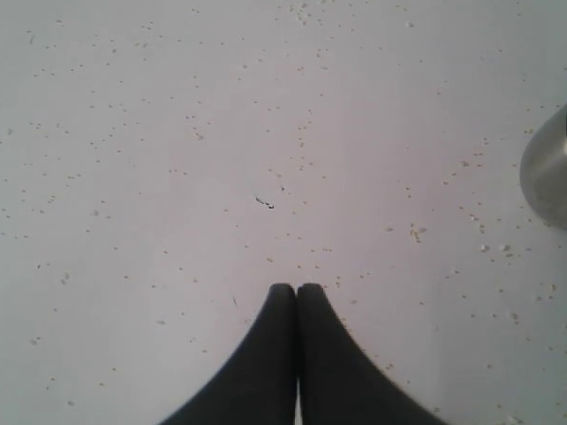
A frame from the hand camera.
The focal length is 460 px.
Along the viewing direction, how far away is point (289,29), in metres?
0.385 metres

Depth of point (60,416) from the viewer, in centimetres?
30.1 centimetres

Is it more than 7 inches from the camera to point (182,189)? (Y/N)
Y

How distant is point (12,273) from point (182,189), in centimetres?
13.2 centimetres

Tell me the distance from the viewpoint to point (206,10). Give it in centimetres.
40.2 centimetres

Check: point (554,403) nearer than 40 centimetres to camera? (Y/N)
Y

